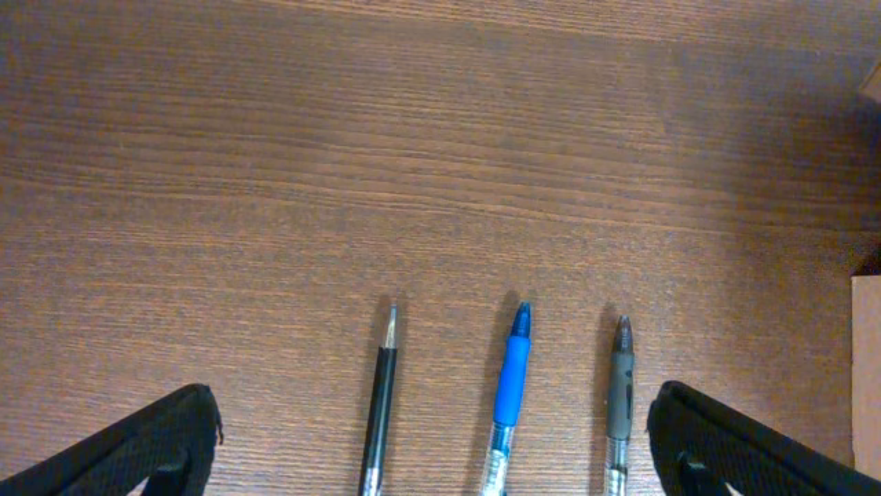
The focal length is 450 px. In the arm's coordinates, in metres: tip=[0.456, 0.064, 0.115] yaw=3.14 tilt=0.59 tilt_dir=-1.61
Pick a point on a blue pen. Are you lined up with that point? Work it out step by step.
Blue pen: at (512, 378)
Where the gripper would land: (431, 352)
Gap right in the picture ~ 0.038 m
Gap up in the picture ~ -0.011 m
Picture right, in the arm's axes = (cos(yaw), sin(yaw)) = (cos(3.14), sin(3.14)) = (-1.000, 0.002)
Picture up, in the arm's axes = (-sin(yaw), cos(yaw)) = (-0.002, -1.000)
Move = gap right * picture right + gap up * picture up = 0.038 * (-1.000, 0.002) + (-0.011) * (-0.002, -1.000) = (-0.038, 0.011) m
Target = tip + move = (0.456, 0.064) + (-0.038, 0.011) = (0.418, 0.075) m
Distance to move = sqrt((-0.038)**2 + 0.011**2) = 0.040 m
Lined up (within 0.02 m)? 0.040 >= 0.02, so no
